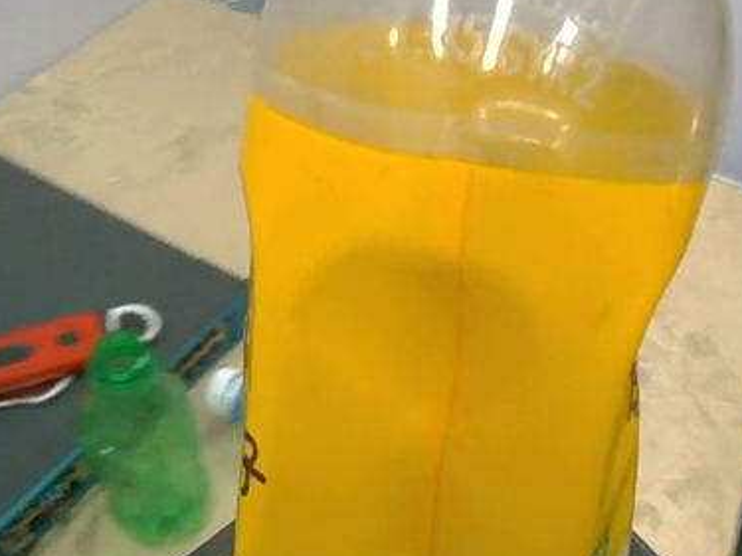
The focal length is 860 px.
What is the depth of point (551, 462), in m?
0.074
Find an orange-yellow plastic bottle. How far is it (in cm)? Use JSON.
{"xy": [489, 88], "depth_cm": 6.7}
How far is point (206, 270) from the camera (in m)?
0.597
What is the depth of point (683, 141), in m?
0.073
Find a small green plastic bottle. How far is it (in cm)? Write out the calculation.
Location: (139, 438)
Edges: (83, 455), (194, 419)
Size in pixels = √((194 - 83)² + (455 - 419)²) = 117 px
True size ≈ 5.8 cm
Distance from the camera = focal length × true size / size in pixels = 860 × 5.8 / 117 = 42.6 cm
